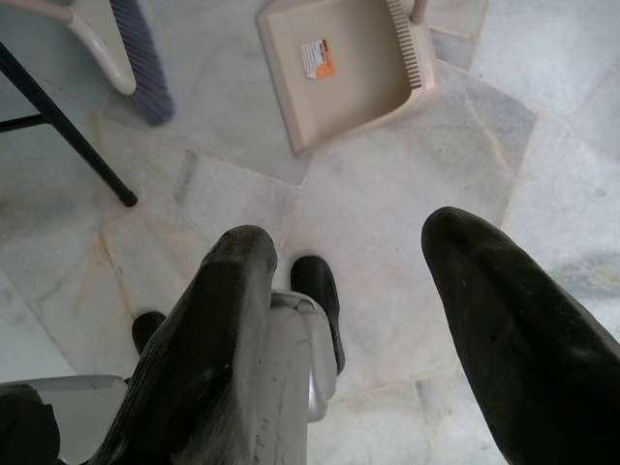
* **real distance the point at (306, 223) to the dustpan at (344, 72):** 24.8 centimetres
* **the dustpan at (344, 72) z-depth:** 62.0 centimetres
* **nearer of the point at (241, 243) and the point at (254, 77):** the point at (241, 243)
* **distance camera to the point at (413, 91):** 53.7 centimetres
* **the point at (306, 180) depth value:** 63.6 centimetres
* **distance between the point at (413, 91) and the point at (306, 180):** 21.0 centimetres
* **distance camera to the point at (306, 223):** 63.7 centimetres
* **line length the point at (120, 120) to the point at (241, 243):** 67.7 centimetres
